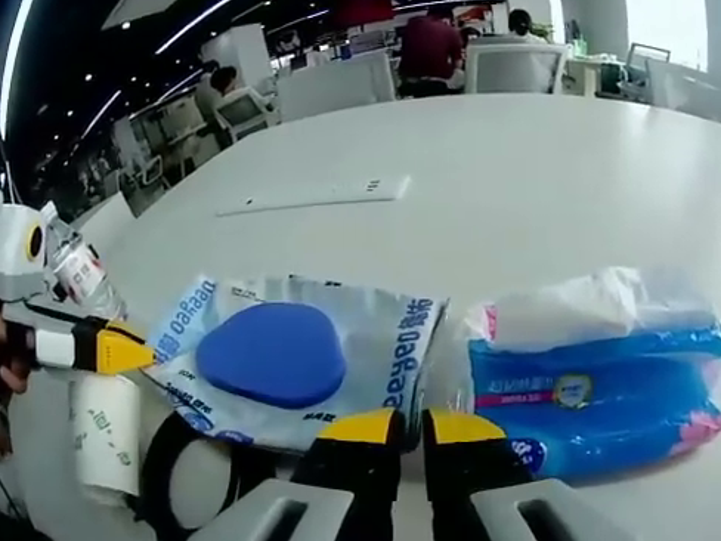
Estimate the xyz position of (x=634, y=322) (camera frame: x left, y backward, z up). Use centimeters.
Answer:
(-11.0, -8.9, -2.2)

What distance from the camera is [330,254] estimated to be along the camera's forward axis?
0.992 ft

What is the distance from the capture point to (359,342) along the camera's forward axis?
0.594 ft

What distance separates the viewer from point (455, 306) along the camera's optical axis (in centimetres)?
21.3

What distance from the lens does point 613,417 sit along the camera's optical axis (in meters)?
0.091

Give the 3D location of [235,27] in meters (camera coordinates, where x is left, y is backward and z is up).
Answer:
(2.119, -3.509, 3.753)

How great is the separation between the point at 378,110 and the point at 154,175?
13.602ft

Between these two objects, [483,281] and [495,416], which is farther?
[483,281]

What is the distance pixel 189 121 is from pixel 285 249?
497.9cm

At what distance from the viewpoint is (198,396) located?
176mm

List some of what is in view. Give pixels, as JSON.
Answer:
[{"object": "white roll", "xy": [107, 435]}, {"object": "coiled black cable", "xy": [179, 479]}]

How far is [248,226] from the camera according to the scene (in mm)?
406

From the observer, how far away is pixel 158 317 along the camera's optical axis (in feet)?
0.998

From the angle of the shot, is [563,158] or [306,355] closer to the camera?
[306,355]

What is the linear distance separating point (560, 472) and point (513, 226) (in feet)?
0.733

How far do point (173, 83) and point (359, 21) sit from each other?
11.620 ft

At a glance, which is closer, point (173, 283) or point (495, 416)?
point (495, 416)

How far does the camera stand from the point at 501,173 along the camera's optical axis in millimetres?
351
